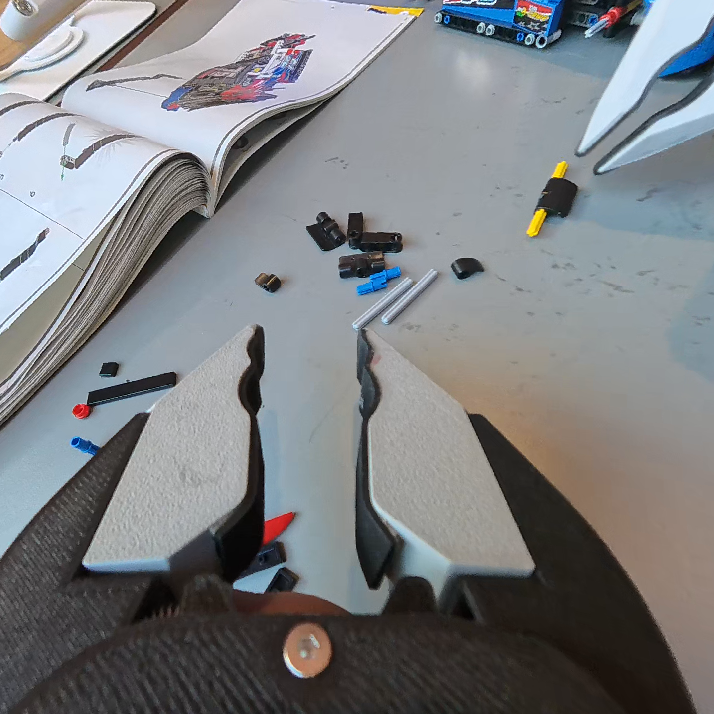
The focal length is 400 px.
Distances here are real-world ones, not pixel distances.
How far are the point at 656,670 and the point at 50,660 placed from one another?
0.078 m

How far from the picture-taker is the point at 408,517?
71 millimetres

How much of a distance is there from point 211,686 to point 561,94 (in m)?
0.341

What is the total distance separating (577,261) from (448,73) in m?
0.189

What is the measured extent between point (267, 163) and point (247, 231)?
6.6 centimetres

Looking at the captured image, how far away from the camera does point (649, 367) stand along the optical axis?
0.180 metres

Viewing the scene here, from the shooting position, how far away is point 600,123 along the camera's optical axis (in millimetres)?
199

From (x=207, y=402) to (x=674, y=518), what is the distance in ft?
0.531

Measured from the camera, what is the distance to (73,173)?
22.2 cm

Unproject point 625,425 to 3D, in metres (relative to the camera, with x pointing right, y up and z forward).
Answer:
(0.102, -0.027, 0.168)

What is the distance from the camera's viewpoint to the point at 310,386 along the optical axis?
18.9 centimetres

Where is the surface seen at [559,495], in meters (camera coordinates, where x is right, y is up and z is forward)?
(0.036, -0.026, 0.078)

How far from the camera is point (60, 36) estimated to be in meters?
0.425

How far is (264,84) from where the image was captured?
0.311m

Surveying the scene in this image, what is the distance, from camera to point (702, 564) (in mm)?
143

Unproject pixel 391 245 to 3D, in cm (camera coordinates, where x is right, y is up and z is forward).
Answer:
(1.6, 5.9, 22.1)

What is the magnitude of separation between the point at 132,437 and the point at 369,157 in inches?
9.67

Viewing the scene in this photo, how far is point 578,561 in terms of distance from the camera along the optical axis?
0.067 m
